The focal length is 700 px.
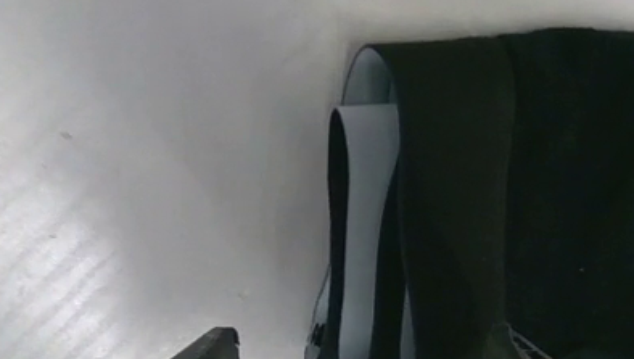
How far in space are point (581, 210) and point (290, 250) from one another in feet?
0.260

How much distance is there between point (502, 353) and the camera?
12.4cm

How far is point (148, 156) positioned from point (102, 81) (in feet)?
0.065

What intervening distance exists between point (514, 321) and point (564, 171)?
0.139ft

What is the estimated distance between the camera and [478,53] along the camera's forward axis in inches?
6.44

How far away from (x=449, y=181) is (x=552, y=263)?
0.159 feet

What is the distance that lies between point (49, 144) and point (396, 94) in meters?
0.081

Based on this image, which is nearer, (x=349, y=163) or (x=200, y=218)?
(x=349, y=163)

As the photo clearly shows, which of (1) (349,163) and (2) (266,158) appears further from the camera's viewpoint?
(2) (266,158)

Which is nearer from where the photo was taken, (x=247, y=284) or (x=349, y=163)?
(x=349, y=163)

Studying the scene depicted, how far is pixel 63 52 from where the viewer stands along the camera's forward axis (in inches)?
6.47

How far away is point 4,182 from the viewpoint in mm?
167

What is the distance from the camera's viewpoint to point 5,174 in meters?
0.167

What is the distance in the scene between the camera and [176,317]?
179 millimetres

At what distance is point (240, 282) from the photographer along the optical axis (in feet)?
0.591

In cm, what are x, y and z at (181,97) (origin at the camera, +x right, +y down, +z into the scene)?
(-3.2, -1.9, 17.0)

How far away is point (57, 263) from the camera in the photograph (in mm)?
172

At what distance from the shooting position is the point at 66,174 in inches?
6.65

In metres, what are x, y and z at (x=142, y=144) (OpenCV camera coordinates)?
(-0.041, -0.008, 0.171)

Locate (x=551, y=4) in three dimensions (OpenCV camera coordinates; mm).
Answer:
(61, -45, 182)

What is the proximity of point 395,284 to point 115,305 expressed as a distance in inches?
2.82
